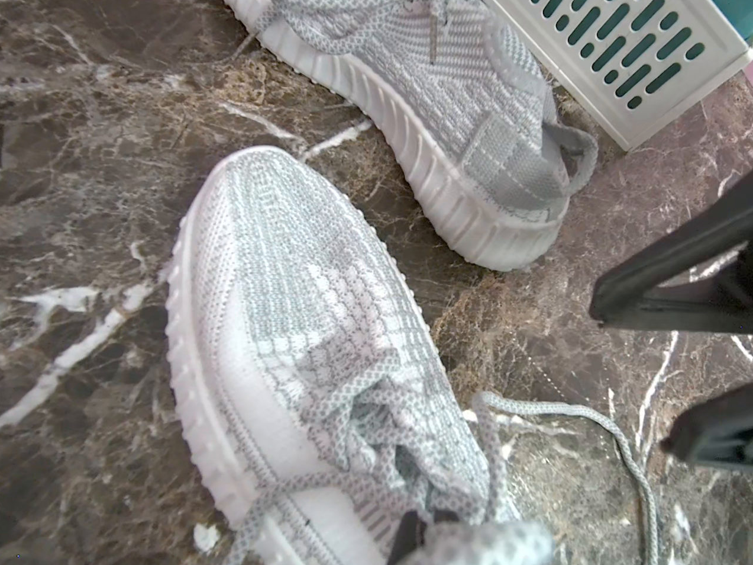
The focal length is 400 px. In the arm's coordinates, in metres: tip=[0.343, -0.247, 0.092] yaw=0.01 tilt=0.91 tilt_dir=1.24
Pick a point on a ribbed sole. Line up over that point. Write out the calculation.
Ribbed sole: pixel (488, 237)
Where the gripper would land: (430, 530)
Offset right in the picture ≈ 0.049 m
Offset up in the picture ≈ 0.110 m
Picture right, in the arm's axes = (cos(yaw), sin(yaw)) = (cos(0.01), sin(0.01)) = (1.000, 0.010)
Picture up, in the arm's axes = (-sin(yaw), cos(yaw)) = (-0.010, 1.000)
Move = offset right * picture right + offset up * picture up = 0.049 * (1.000, 0.010) + 0.110 * (-0.010, 1.000) = (0.048, 0.110) m
Goal = tip + move = (0.343, -0.247) + (0.048, 0.110) = (0.391, -0.137) m
Distance to move = sqrt(0.048^2 + 0.110^2) = 0.120 m
Lined up before the move (within 0.02 m)? 0.120 >= 0.02, so no
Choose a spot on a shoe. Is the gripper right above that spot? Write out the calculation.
Shoe: pixel (378, 22)
Where the gripper would land: (430, 530)
Offset right in the picture ≈ -0.017 m
Offset up in the picture ≈ 0.172 m
Picture right, in the arm's axes = (cos(yaw), sin(yaw)) = (cos(0.01), sin(0.01)) = (1.000, 0.010)
Picture up, in the arm's axes = (-sin(yaw), cos(yaw)) = (-0.010, 1.000)
Move = offset right * picture right + offset up * picture up = -0.017 * (1.000, 0.010) + 0.172 * (-0.010, 1.000) = (-0.019, 0.172) m
Goal = tip + move = (0.343, -0.247) + (-0.019, 0.172) = (0.324, -0.075) m
Distance to move = sqrt((-0.019)^2 + 0.172^2) = 0.173 m
Lined up (within 0.02 m)? 0.173 >= 0.02, so no
